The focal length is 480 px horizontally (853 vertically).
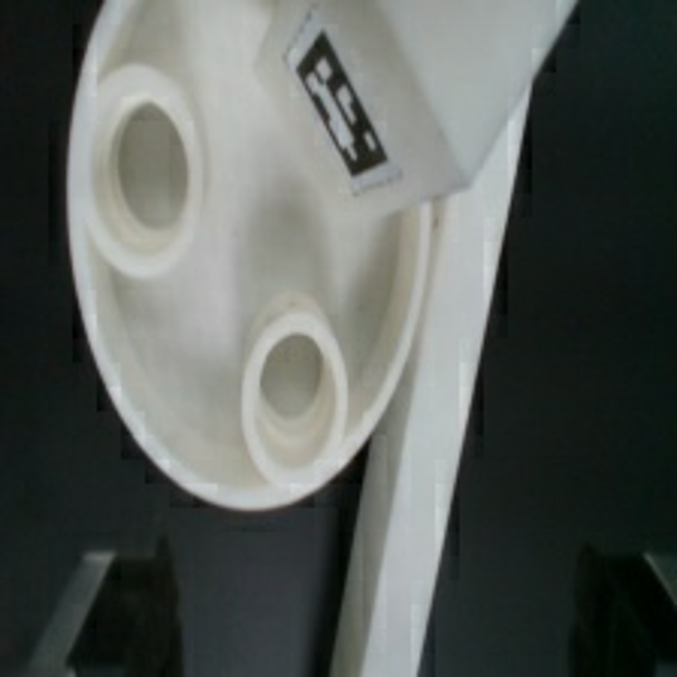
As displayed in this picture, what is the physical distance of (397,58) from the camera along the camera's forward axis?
8.0cm

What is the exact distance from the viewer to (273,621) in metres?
0.19

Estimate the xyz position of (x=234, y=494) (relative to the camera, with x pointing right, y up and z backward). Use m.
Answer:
(-0.032, -0.027, -0.141)

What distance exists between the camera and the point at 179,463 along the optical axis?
138 millimetres

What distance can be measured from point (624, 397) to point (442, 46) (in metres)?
0.17

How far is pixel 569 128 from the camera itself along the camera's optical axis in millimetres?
184

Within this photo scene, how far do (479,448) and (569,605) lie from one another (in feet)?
0.22

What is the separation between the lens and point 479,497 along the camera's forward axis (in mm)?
200

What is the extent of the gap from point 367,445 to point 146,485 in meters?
0.08

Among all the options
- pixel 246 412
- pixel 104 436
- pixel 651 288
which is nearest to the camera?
pixel 246 412

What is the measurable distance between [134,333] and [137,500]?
41mm

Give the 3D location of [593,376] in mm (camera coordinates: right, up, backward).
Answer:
(106, -10, -203)

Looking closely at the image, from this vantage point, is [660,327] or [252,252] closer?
[252,252]

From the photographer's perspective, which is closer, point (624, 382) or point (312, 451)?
point (312, 451)

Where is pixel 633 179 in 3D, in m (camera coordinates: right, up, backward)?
(0.117, 0.035, -0.194)

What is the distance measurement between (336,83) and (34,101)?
103mm

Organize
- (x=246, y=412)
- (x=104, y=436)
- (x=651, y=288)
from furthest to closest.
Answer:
1. (x=651, y=288)
2. (x=104, y=436)
3. (x=246, y=412)

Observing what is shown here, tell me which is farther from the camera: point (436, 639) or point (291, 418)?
point (436, 639)

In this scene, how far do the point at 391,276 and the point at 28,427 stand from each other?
12.4cm

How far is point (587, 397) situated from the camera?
0.669ft

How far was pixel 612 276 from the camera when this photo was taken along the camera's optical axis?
198mm

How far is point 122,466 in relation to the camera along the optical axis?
166 millimetres

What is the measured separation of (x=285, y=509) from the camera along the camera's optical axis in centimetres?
18.2
